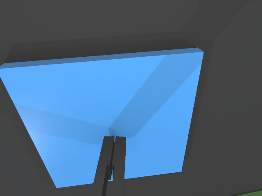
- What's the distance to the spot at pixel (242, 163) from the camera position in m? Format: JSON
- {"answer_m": 0.161}
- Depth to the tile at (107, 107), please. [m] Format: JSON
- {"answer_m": 0.101}
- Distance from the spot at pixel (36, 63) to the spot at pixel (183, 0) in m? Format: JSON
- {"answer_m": 0.077}
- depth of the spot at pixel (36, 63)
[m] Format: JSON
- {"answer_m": 0.086}
